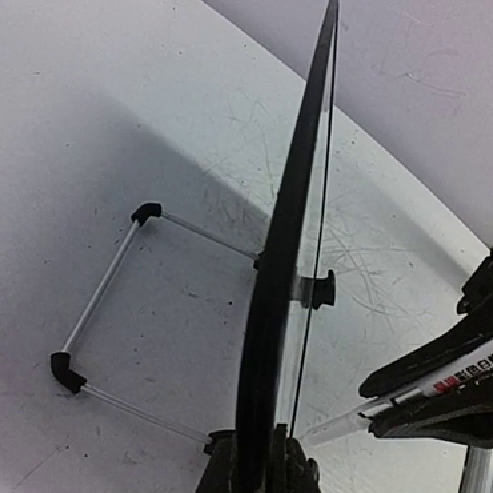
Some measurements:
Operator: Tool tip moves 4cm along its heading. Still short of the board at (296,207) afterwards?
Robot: no
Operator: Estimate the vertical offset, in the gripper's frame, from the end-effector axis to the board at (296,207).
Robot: 5.3cm up
